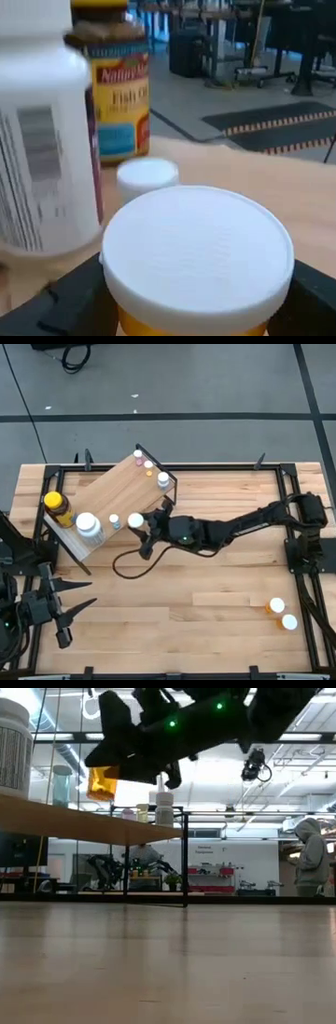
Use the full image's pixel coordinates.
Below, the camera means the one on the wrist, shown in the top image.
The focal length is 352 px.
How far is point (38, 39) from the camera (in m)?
0.145
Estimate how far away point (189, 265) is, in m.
0.079
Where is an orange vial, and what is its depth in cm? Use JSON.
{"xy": [196, 293], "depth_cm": 7.4}
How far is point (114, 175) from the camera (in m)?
0.282
